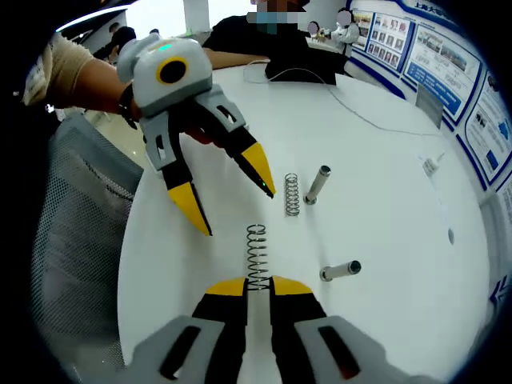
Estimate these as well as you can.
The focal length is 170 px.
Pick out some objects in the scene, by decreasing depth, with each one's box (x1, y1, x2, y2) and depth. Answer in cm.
1. metal spring: [285, 173, 300, 216]; 19.5 cm
2. metal pin: [304, 166, 331, 205]; 15.1 cm
3. metal pin: [320, 261, 362, 282]; 14.6 cm
4. white humanoid robot: [117, 34, 275, 235]; 11.1 cm

